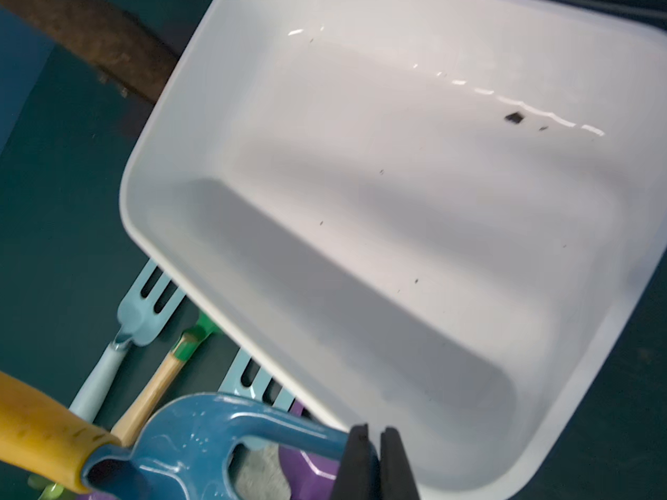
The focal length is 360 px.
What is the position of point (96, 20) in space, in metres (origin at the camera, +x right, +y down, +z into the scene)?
(-0.199, -0.180, 0.316)

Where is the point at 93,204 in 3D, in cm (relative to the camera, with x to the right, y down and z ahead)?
(-29.0, -5.1, 45.2)

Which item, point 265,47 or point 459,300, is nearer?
point 459,300

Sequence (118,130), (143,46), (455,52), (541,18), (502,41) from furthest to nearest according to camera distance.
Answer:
(118,130)
(143,46)
(455,52)
(502,41)
(541,18)

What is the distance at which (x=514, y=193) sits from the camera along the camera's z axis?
0.238m

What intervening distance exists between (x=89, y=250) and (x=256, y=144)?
24.8cm

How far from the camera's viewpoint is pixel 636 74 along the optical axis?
0.172 meters

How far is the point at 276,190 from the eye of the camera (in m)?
0.327

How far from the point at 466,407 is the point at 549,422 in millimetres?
74

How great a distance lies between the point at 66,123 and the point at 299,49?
381 mm

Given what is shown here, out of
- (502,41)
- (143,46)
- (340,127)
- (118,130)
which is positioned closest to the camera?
(502,41)

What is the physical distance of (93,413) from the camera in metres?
0.364

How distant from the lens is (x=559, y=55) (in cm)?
19.6

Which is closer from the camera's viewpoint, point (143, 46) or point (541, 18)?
point (541, 18)

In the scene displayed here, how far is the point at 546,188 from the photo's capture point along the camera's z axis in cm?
22.8

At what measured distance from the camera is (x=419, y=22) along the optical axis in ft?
0.829

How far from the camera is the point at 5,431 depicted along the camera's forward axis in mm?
101

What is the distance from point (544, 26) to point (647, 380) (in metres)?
0.196

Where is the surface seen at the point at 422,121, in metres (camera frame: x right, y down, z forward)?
(0.071, -0.094, 0.277)

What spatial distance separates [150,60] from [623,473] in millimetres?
474

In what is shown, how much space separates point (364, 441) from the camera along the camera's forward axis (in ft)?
0.296

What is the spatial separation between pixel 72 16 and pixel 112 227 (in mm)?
202
